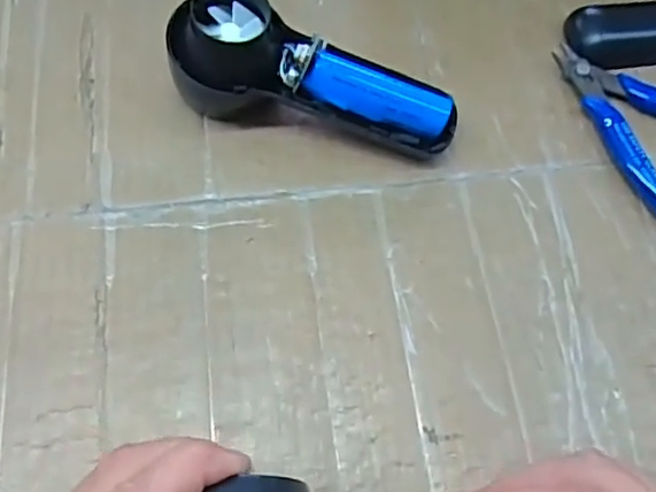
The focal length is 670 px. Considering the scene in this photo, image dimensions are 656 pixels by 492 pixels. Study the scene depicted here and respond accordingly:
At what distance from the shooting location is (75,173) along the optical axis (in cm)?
34.0

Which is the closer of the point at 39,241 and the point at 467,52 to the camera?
the point at 39,241

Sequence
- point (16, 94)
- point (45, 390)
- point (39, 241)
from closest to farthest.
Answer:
point (45, 390) < point (39, 241) < point (16, 94)

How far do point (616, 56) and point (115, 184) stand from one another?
28.1 cm

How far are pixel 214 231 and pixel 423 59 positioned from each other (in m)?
0.157

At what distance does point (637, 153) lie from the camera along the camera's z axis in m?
0.344

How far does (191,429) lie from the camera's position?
287 mm

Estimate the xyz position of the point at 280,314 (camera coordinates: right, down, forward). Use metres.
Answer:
(-0.022, 0.032, 0.312)

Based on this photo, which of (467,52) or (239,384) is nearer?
(239,384)

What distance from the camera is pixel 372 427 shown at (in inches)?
11.54

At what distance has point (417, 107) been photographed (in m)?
0.330

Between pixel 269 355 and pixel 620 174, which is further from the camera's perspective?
pixel 620 174

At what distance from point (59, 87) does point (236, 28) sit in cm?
10.8

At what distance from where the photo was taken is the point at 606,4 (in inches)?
15.64

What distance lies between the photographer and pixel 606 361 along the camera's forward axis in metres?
0.309

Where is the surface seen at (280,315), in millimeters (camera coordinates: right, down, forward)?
(-22, 32, 312)

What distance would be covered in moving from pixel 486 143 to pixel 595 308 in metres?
0.102

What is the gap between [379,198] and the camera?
0.340 m

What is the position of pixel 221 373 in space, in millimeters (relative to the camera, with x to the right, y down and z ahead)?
(-48, 57, 299)

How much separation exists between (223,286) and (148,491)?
123 mm

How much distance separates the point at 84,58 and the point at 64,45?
0.57 inches

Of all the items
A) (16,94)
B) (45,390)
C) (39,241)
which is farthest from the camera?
(16,94)

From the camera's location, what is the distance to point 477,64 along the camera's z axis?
0.381m
